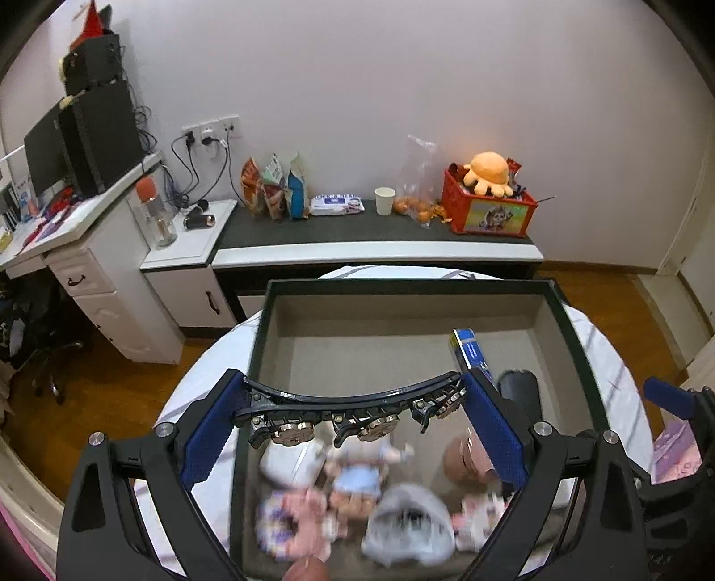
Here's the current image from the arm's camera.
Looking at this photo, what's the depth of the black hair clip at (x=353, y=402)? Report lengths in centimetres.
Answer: Approx. 9.4 cm
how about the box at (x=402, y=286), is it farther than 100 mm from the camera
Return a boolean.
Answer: True
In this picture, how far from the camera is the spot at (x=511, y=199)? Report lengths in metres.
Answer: Approx. 0.757 m
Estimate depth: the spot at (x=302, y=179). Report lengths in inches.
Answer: Approx. 33.8 in
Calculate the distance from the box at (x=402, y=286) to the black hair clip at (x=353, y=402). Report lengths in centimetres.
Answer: Approx. 14.6 cm
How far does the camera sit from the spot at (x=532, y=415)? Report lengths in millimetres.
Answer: Approx. 174 mm
